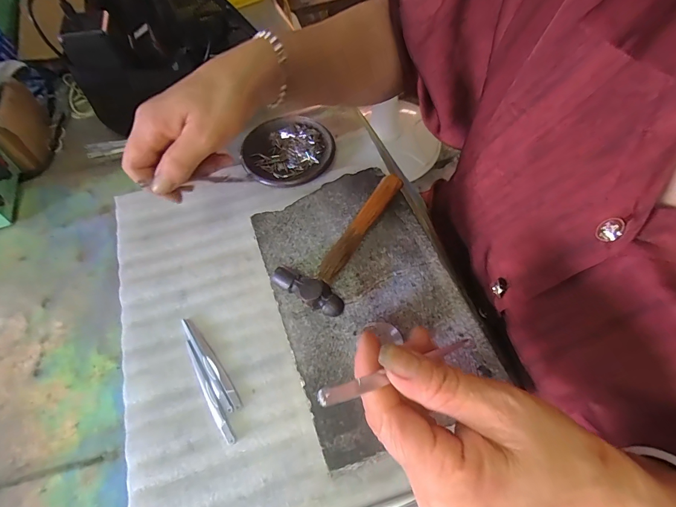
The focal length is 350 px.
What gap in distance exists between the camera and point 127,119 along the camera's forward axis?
0.511m

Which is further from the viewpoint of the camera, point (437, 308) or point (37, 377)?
point (37, 377)

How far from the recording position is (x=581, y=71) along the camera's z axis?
0.202 meters

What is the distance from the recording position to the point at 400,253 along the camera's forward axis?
324mm

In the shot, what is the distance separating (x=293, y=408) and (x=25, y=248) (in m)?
0.360

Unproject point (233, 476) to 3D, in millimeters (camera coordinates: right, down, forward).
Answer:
(-86, 183, 291)

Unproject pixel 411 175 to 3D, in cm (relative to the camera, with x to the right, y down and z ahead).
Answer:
(22.7, -24.1, 109.6)

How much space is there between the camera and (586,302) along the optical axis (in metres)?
0.213

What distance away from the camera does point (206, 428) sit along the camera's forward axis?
0.307m

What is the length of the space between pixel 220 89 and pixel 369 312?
205mm

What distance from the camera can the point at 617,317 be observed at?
200 millimetres

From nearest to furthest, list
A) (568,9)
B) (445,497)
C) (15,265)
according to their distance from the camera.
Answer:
(445,497) < (568,9) < (15,265)

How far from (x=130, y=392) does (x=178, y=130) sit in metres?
0.236

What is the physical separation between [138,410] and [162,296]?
0.356ft

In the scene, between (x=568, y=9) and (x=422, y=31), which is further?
(x=422, y=31)

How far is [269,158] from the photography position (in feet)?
1.471

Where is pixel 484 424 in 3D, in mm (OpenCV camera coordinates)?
(63, 74, 153)

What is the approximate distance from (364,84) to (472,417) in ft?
1.014

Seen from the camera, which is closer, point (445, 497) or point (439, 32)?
point (445, 497)

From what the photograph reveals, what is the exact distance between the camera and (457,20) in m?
0.274

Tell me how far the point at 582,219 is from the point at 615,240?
0.024m

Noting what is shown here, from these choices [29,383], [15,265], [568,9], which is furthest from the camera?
[15,265]

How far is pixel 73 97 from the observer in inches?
21.54
